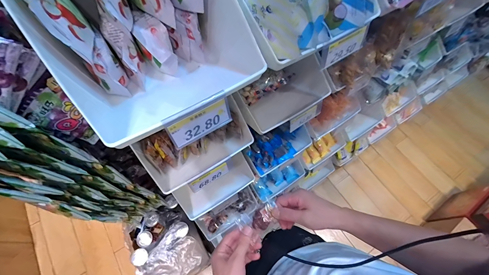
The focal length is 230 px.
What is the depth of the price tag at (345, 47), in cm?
35.4
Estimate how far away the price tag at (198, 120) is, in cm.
27.6
